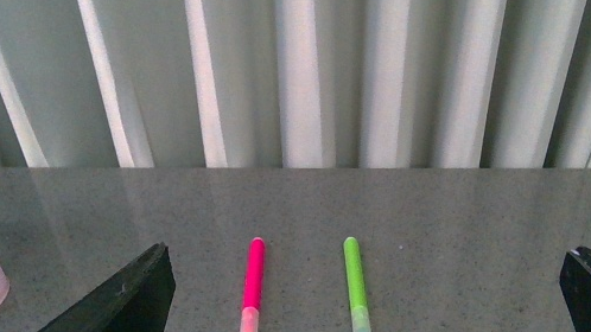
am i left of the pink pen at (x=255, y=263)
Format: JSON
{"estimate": false}
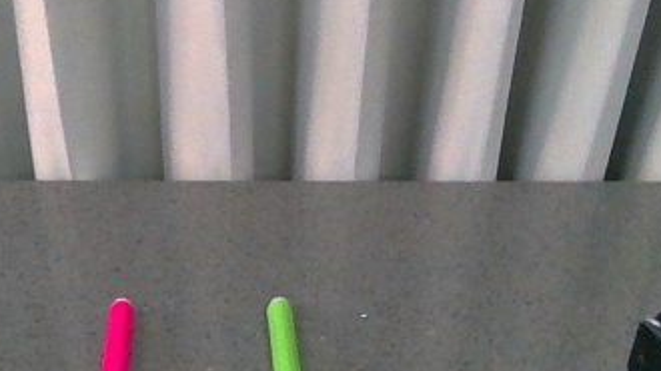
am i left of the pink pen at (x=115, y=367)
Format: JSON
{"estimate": false}
